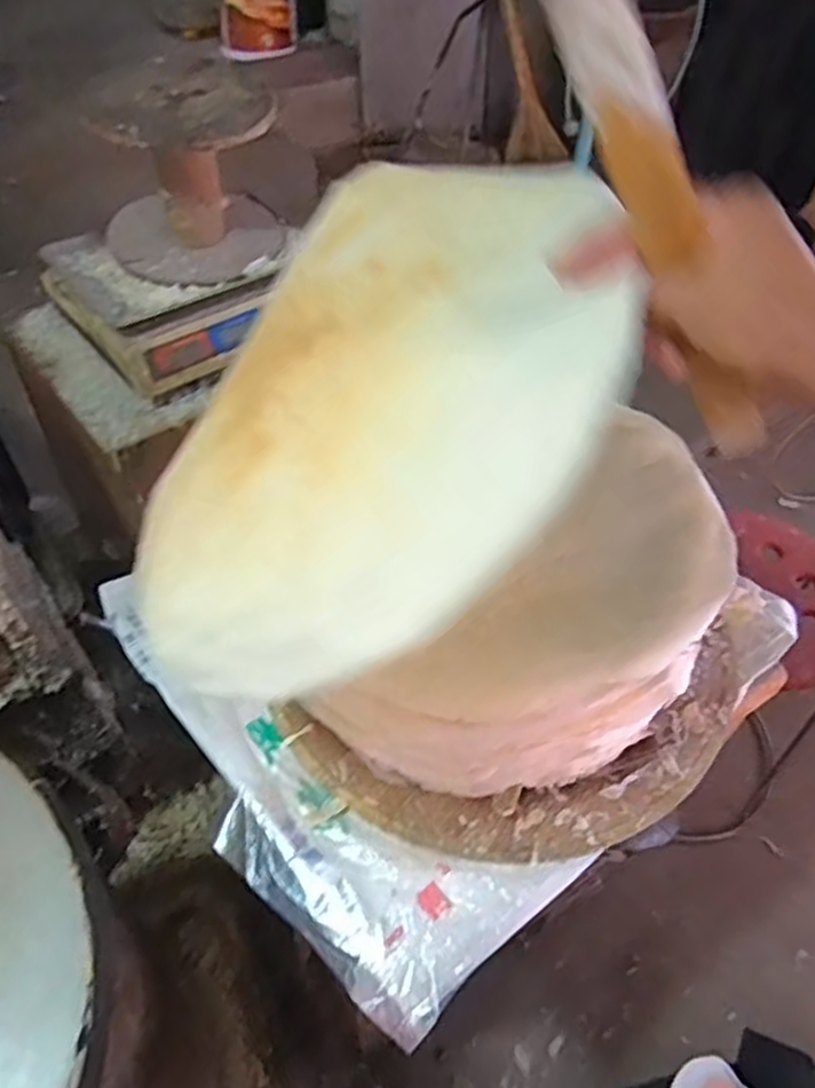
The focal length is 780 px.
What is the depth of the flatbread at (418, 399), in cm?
43.9
